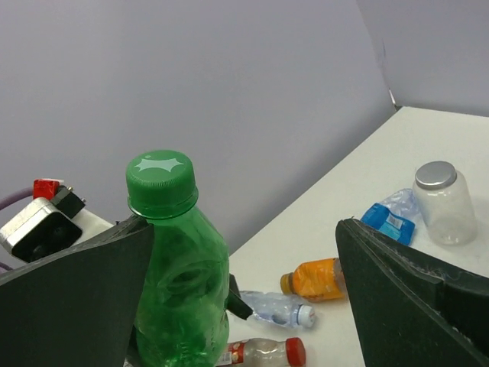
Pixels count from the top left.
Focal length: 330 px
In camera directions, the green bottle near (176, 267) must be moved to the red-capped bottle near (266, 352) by 0.06 m to the right, 0.22 m down and 0.35 m forward.
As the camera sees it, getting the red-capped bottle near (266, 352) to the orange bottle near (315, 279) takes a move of 0.08 m to the right, 0.10 m up and 0.04 m forward.
